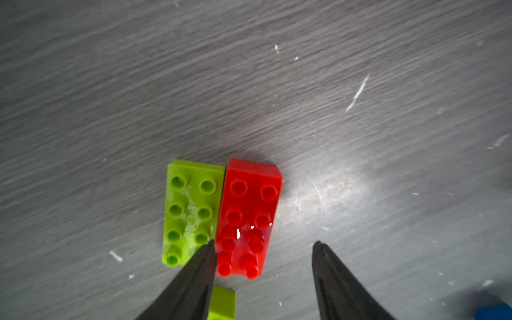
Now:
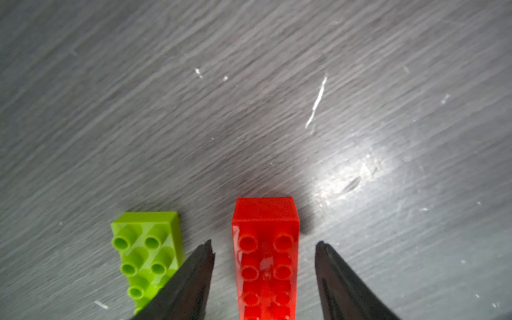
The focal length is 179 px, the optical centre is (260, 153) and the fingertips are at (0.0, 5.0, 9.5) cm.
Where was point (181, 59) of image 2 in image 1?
[266, 34]
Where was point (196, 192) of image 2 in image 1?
[247, 150]
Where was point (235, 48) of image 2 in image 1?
[309, 37]
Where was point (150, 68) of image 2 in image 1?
[238, 34]
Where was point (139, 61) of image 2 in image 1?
[231, 27]
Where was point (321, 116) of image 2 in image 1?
[359, 105]
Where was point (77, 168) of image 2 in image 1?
[142, 107]
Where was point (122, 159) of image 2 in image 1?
[189, 107]
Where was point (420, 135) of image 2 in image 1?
[421, 134]
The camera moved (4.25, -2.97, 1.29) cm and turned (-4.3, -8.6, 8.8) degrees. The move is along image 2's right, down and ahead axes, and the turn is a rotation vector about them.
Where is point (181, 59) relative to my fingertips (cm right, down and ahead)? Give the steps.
Match in image 1: (266, 34)
Lens distortion: small
Corrected for the turn = (266, 34) rotated by (4.3, 8.6, -8.8) degrees = (274, 11)
Disparity in x = 274 − 181 = 93 px
Pixels from centre = 274 − 260 = 14 px
Depth = (focal length × move right − pixels from centre × move ahead) ÷ disparity = (179 × 4.25 − 14 × 1.29) ÷ 93 = (760.75 − 18.06) ÷ 93 = 742.69 ÷ 93 = 8.0 cm
Right of the camera ≈ -3.5 cm
Down from the camera ≈ -4.0 cm
From the fingertips = (right, down, depth) − fingertips = (-3.5, -4.0, 8.0) − (0.0, 5.0, 9.5) = (-3.5, -9.0, -1.5) cm
Is that point where the fingertips would close? no
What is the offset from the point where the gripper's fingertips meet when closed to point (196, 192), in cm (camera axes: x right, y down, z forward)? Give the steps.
Match in image 1: (247, 150)
Lens distortion: small
Corrected for the turn = (247, 150) rotated by (4.3, 8.6, -8.8) degrees = (272, 137)
Disparity in x = 272 − 196 = 76 px
Pixels from centre = 272 − 260 = 12 px
Depth = (focal length × move right − pixels from centre × move ahead) ÷ disparity = (179 × 4.25 − 12 × 1.29) ÷ 76 = (760.75 − 15.48) ÷ 76 = 745.27 ÷ 76 = 9.8 cm
Right of the camera = (x − centre x) × depth ÷ focal length = (196 − 260) × 9.8 ÷ 179 = -3.5 cm
Down from the camera = (y − centre y) × depth ÷ focal length = (192 − 153) × 9.8 ÷ 179 = 2.1 cm
From the fingertips = (right, down, depth) − fingertips = (-3.5, 2.1, 9.8) − (0.0, 5.0, 9.5) = (-3.5, -2.9, 0.3) cm
Is that point where the fingertips would close? no
